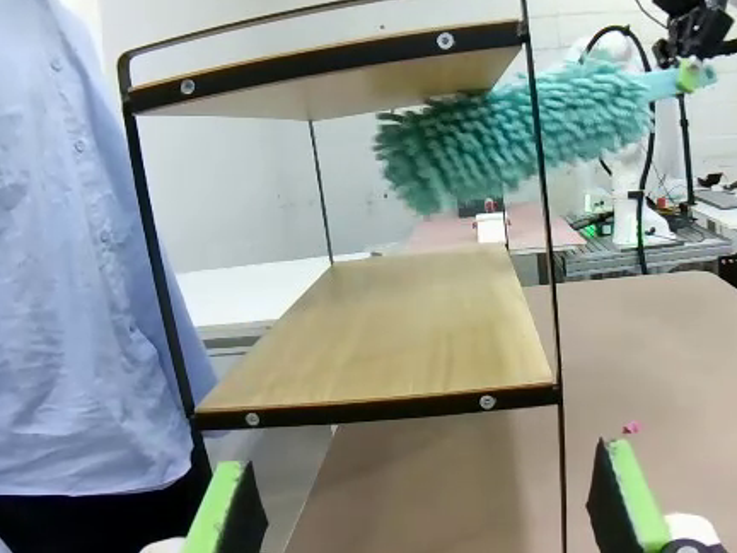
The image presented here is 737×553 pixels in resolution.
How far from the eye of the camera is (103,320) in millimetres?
540

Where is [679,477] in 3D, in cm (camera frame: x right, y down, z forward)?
(25.9, 16.7, 45.3)

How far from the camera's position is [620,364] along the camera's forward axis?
0.695m

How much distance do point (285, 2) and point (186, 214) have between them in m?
1.768

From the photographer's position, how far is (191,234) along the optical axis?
2429 millimetres

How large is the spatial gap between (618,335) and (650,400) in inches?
8.03

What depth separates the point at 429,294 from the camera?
0.509 m

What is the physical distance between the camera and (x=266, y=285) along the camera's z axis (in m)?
1.432

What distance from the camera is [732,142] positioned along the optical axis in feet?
10.879

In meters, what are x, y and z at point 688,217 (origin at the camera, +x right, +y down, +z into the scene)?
(1.237, -0.229, 2.172)

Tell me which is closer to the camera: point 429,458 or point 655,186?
point 429,458

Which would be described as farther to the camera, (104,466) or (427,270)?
(427,270)

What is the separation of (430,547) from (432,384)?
17.8cm

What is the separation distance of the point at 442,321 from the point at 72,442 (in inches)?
13.12

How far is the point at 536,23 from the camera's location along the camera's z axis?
3.331 metres

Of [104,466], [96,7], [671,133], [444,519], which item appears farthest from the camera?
[671,133]

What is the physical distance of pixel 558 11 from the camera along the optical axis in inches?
129.92

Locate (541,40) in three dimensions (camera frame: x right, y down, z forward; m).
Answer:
(1.010, -1.384, 3.348)

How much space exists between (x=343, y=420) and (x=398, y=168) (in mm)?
263

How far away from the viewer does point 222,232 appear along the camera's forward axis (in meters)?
2.716

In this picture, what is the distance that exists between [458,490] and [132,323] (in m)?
0.354

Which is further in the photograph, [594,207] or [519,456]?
[594,207]

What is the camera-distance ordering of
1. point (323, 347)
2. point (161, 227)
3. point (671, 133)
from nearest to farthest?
point (323, 347)
point (161, 227)
point (671, 133)
